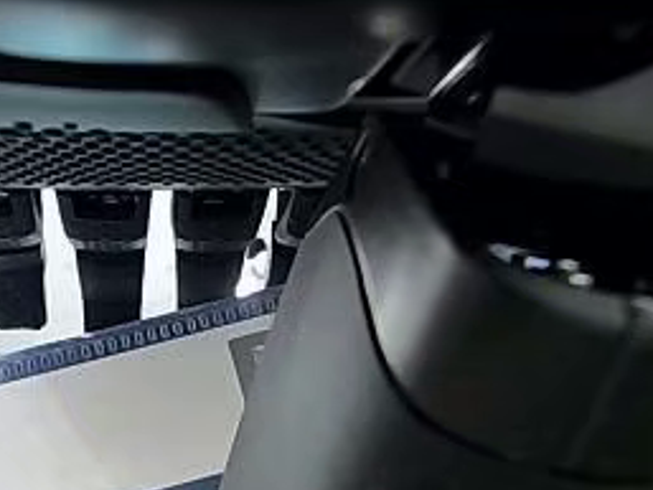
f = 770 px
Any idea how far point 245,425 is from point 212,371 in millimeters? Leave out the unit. 55
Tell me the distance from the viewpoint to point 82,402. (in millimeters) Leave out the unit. 120
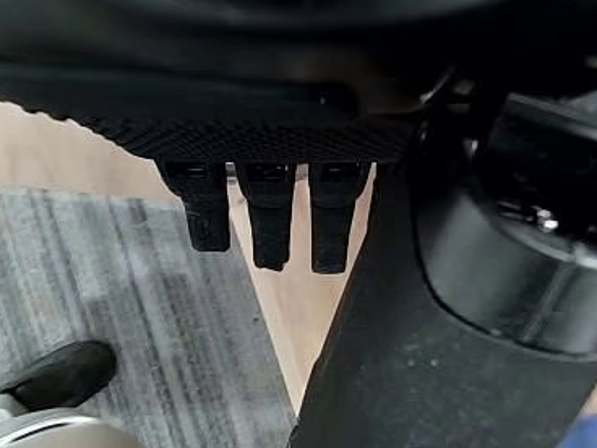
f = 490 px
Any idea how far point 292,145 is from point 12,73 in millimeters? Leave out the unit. 42
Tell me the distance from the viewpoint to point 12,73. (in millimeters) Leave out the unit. 58
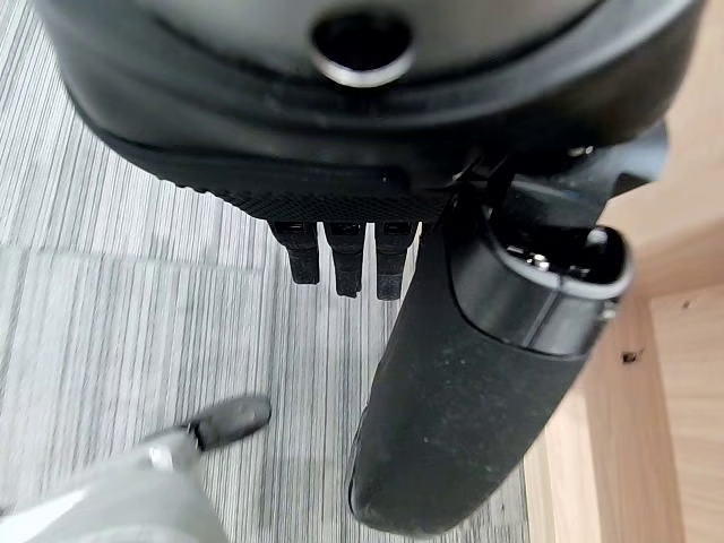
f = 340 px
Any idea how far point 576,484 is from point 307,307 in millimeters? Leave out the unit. 578
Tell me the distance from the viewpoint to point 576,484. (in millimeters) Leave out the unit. 619
